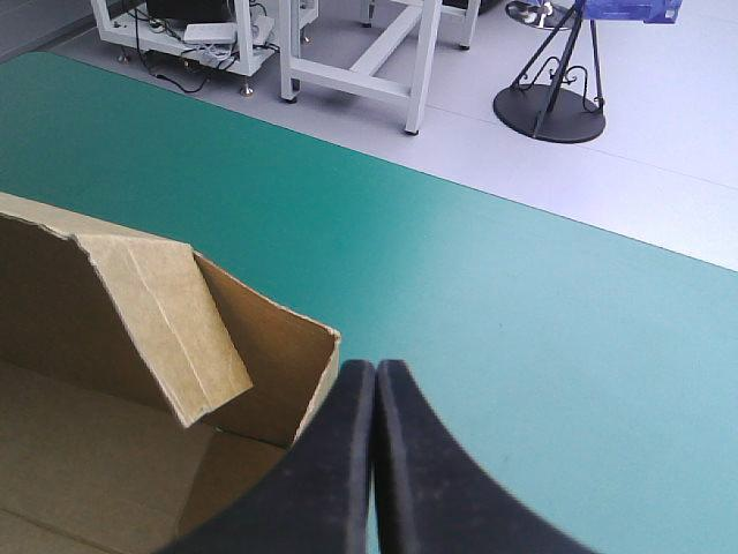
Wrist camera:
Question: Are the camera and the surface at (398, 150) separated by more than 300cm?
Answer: no

